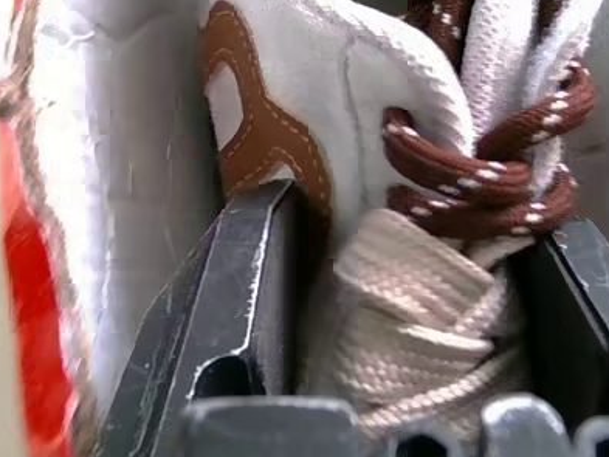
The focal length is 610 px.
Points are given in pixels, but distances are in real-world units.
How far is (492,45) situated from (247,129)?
0.042 metres

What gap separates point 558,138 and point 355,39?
2.8cm

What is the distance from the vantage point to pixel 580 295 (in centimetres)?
6.4

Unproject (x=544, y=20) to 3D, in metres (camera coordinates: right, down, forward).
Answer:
(0.030, -0.026, 0.073)

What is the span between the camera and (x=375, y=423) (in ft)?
0.232

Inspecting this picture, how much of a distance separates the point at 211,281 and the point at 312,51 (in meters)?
0.033

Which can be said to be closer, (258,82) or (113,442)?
(113,442)

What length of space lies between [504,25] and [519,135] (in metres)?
0.014

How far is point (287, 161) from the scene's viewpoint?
91mm

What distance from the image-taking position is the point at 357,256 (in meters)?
0.073

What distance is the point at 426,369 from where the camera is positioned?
7.1 cm

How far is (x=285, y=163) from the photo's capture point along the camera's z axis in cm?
9.1

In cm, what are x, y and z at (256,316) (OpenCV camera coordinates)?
(-0.5, 0.9, 6.4)

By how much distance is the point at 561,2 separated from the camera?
0.072 m

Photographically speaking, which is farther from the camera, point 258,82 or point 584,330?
point 258,82

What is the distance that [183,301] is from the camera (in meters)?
0.068

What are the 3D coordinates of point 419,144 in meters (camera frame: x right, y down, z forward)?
(0.013, -0.010, 0.069)

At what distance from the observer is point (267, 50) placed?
0.287 feet

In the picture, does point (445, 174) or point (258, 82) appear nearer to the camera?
point (445, 174)

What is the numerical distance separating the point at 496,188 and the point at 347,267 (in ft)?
0.065

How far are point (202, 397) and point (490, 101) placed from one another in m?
0.045
